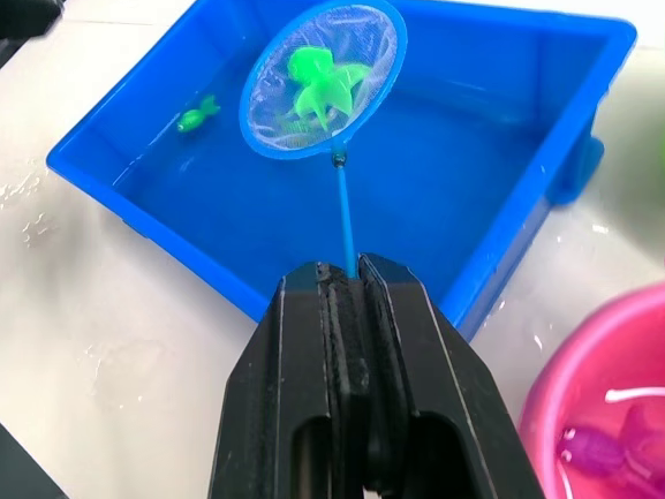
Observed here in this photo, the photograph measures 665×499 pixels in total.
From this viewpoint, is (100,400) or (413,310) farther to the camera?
(100,400)

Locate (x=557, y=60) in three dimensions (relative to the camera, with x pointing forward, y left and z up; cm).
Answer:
(22.3, -11.2, 9.4)

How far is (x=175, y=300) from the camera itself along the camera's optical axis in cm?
30.6

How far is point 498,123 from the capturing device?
0.26m

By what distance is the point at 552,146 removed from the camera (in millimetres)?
188

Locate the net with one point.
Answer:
[322,81]

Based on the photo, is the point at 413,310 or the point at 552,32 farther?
the point at 552,32

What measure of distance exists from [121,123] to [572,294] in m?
0.31

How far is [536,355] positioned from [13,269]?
1.383ft

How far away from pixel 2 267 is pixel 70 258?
87mm

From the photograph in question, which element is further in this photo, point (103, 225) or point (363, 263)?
point (103, 225)

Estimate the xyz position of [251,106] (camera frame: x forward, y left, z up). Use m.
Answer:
(0.195, 0.035, 0.062)

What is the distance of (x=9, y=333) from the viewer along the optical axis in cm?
35.2

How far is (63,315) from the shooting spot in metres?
0.34

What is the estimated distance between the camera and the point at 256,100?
7.65 inches

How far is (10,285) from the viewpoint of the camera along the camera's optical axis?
381 millimetres

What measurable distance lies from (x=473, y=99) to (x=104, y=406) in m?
0.30

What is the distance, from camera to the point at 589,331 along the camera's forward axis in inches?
5.48
